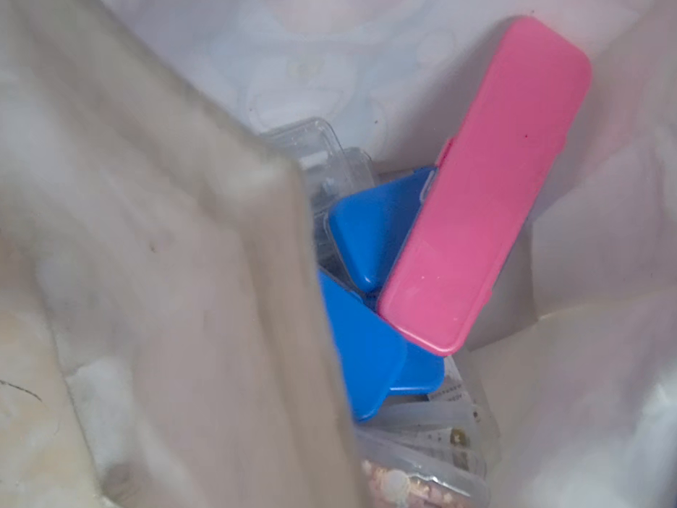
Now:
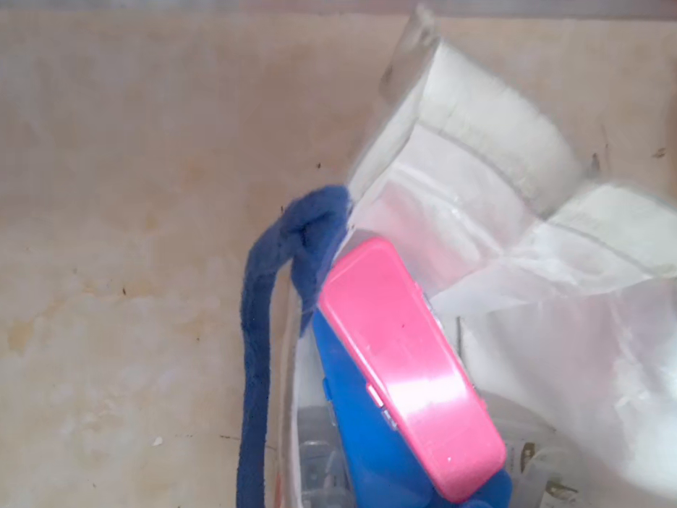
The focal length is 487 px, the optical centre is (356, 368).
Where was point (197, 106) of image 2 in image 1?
out of view
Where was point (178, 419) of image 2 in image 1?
out of view
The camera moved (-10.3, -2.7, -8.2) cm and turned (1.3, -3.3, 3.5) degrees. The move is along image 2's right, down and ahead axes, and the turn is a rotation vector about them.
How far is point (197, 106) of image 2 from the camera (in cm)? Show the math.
Match in image 1: out of view, so can't triangulate
Depth ≈ 39.8 cm
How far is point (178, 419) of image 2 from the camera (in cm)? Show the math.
Match in image 1: out of view, so can't triangulate
Depth ≈ 34.4 cm
